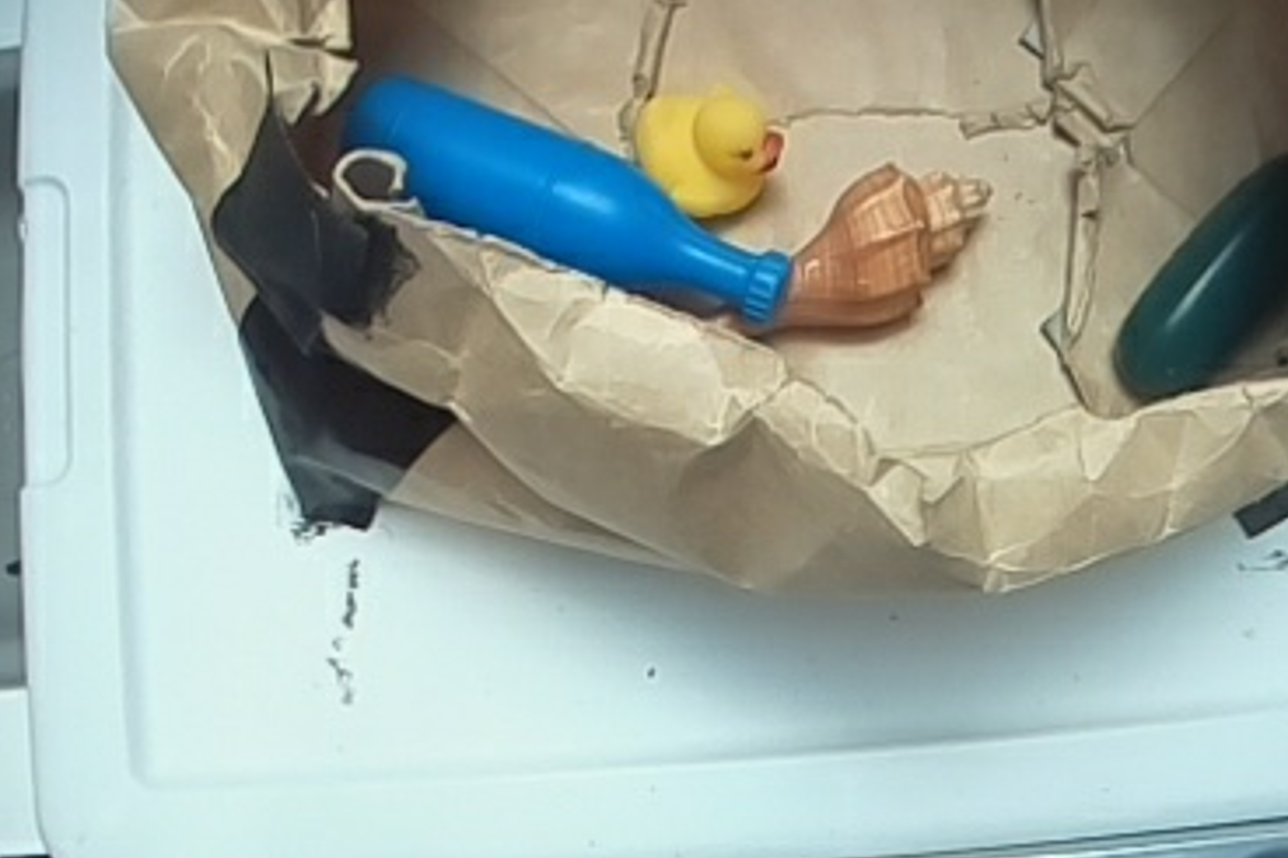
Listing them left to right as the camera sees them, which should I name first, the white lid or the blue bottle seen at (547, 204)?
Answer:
the blue bottle
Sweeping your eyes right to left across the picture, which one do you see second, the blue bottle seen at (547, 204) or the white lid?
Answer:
the blue bottle
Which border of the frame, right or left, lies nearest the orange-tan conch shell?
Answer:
right
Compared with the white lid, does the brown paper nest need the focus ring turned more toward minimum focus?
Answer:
yes
